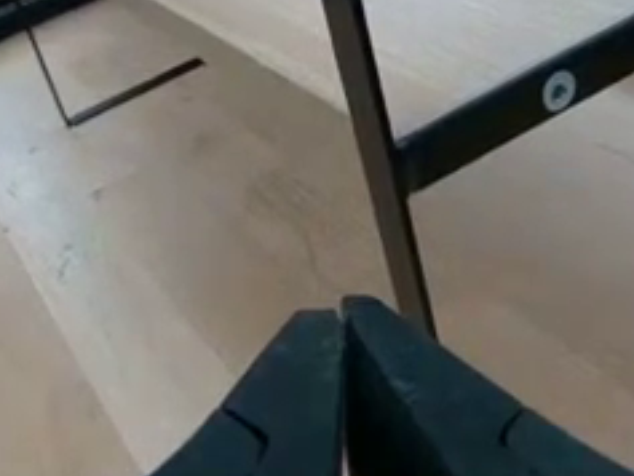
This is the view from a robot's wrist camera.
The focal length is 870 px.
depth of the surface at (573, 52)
Approximately 14.9 cm
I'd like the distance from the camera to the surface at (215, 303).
Approximately 35.7 cm
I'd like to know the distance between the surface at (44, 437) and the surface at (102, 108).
Approximately 27.1 cm
